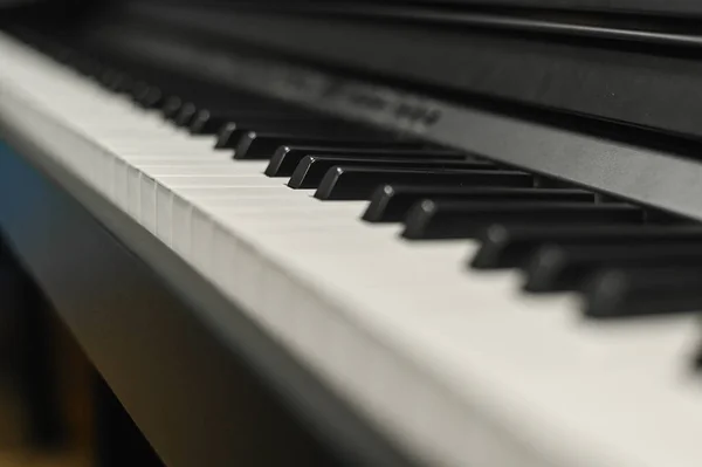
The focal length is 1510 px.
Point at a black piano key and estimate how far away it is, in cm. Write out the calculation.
Pixel: (506, 212)
Endpoints: (405, 221), (641, 210)
Apparent span = sqrt((641 - 405)**2 + (221 - 210)**2) = 236 px
Actual span ~ 7.5 cm
Distance = focal length * actual span / apparent span = 1510 * 7.5 / 236 = 48.0 cm
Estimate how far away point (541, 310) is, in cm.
38.9
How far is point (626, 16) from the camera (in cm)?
57.9
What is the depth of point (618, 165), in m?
0.55
